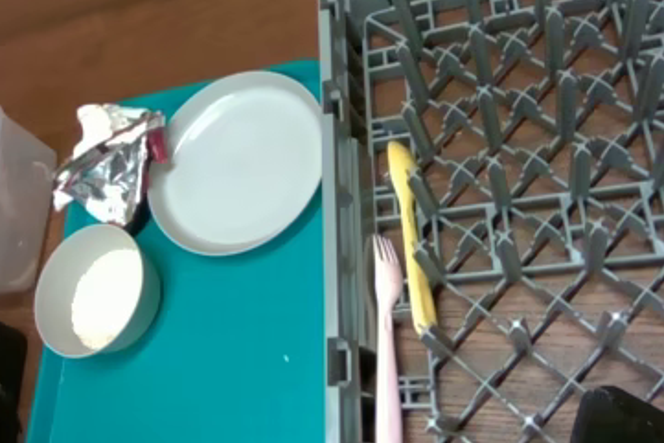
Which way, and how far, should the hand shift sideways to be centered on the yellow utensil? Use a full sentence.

Measured sideways from the fingers, the position of the yellow utensil is 7.9 cm to the right.

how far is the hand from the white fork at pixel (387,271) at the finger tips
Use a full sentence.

Measured at the fingertips, my distance to the white fork is 35.3 cm.

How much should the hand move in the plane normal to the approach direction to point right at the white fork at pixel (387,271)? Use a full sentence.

To line the gripper up with the white fork at pixel (387,271) in its own frame, it should move 6.6 cm to the right and 16.1 cm down.

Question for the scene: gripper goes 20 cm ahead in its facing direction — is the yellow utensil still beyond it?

Yes

